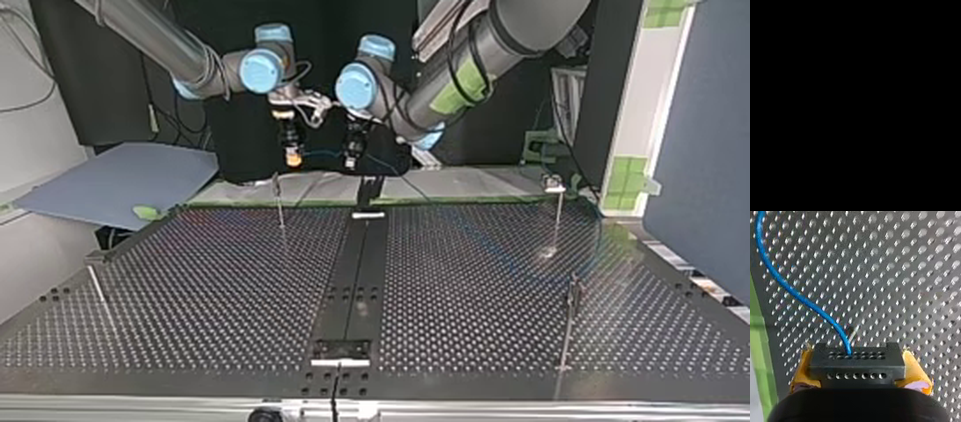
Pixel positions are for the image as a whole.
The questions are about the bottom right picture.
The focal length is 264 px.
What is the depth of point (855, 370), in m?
0.109
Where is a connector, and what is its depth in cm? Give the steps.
Position in the image: (858, 363)
Edge pixels: (809, 365), (904, 365)
Size in pixels = 904 − 809 = 95 px
Actual size ≈ 4.0 cm
Distance from the camera = focal length × actual size / size in pixels = 264 × 4.0 / 95 = 11.1 cm
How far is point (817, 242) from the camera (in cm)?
35.8
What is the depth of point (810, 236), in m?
0.357
